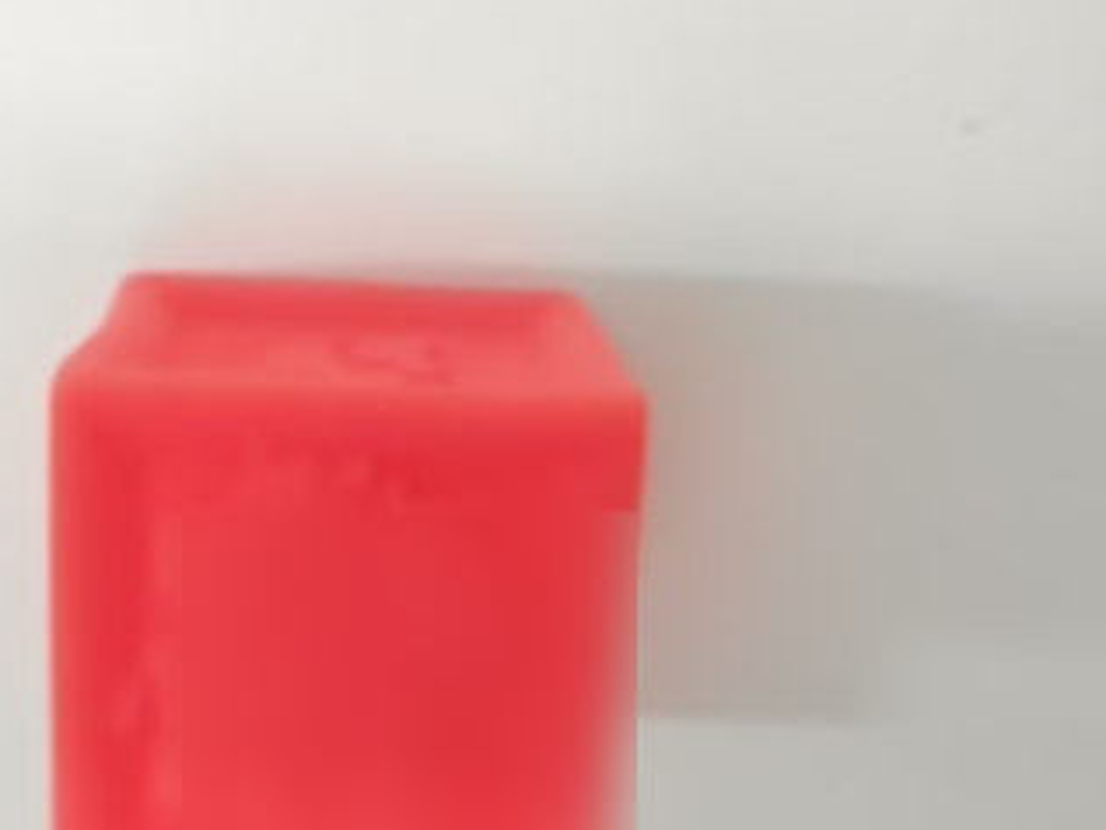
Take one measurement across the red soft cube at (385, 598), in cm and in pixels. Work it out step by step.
Physical span ≈ 5.3 cm
Edge pixels: (54, 593), (631, 603)
Span in the image = √((631 - 54)² + (603 - 593)²) = 577 px
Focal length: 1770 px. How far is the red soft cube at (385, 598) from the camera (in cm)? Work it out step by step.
Distance from the camera = focal length · physical span / span in the image = 1770 · 5.3 / 577 = 16.3 cm
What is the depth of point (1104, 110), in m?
0.20
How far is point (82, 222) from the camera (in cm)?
20.3
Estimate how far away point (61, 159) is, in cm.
20.1
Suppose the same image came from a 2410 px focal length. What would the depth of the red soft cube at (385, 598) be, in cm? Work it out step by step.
Distance from the camera = focal length · physical span / span in the image = 2410 · 5.3 / 577 = 22.1 cm
